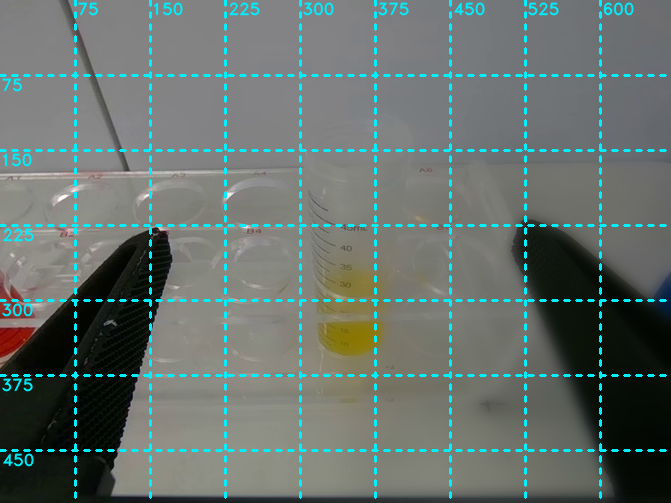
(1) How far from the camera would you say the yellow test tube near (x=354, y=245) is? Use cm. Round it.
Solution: approximately 14 cm
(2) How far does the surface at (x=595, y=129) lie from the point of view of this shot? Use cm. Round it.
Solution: approximately 32 cm
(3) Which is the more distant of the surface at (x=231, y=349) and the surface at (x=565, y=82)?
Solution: the surface at (x=565, y=82)
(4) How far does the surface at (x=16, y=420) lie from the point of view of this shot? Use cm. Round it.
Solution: approximately 7 cm
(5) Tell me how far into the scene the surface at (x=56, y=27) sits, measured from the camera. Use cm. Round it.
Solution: approximately 24 cm
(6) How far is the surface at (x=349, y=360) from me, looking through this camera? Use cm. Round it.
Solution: approximately 21 cm
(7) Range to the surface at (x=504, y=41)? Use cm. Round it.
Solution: approximately 27 cm
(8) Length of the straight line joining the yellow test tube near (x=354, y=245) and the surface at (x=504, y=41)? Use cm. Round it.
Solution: approximately 20 cm
